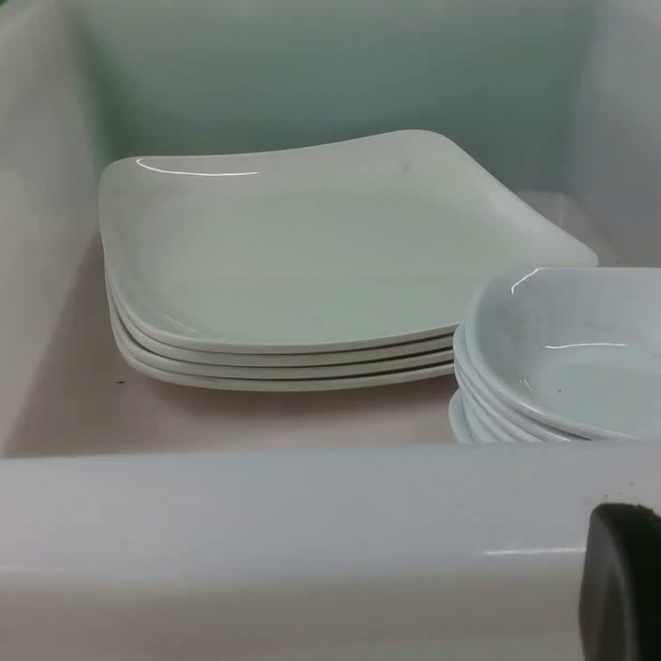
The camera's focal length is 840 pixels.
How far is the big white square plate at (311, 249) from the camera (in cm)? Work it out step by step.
Actual size ≈ 23.3 cm
Edge pixels: (109, 266), (550, 222)
Size in the image = √((550 - 109)² + (266 - 222)²) = 443 px
Distance = focal length × actual size / size in the image = 840 × 23.3 / 443 = 44.2 cm
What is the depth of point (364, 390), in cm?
40.6
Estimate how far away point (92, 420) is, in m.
0.390
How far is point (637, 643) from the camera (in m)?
0.090
